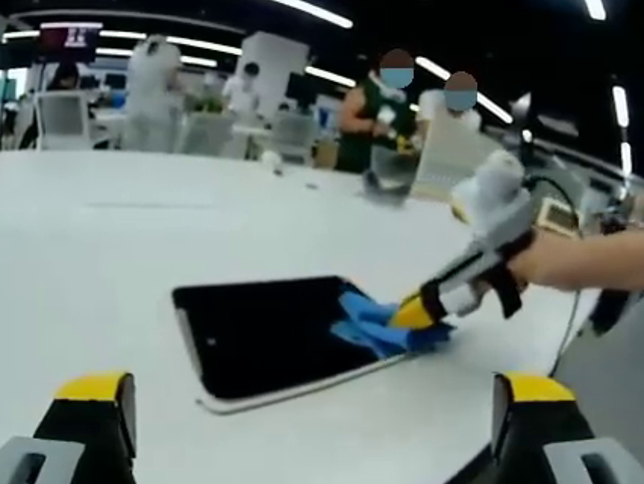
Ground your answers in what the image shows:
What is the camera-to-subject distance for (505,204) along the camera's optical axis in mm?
243

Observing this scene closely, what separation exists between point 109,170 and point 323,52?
5125mm

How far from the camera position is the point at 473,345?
34.7 centimetres

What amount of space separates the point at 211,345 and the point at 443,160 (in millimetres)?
1254

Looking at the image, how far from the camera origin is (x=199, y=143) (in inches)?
84.94

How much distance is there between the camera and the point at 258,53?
4.724 meters

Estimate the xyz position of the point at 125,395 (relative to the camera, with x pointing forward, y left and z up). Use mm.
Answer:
(80, 62, -49)

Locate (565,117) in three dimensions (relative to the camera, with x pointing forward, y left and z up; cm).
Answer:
(333.7, -347.5, 170.7)

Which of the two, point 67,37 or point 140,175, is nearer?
point 140,175

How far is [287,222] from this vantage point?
62.8cm

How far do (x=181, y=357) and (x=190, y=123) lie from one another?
2.247 m

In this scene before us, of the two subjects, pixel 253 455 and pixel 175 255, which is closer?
pixel 253 455

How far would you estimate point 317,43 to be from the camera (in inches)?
186.09

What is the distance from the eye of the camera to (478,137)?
1310 mm

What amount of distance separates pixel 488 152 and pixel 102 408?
165.5cm

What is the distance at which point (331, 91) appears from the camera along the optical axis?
16.611 feet

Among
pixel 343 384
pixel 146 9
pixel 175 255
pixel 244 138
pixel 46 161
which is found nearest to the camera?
pixel 343 384
